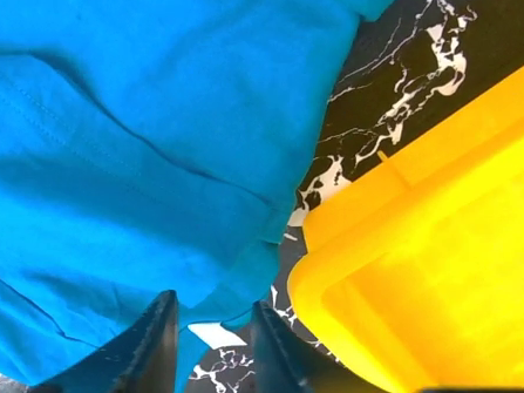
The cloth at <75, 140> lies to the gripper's left.
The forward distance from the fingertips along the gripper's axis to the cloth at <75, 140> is 0.077 m.
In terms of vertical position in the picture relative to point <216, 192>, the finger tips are further down.
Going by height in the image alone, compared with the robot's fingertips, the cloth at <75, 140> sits higher.
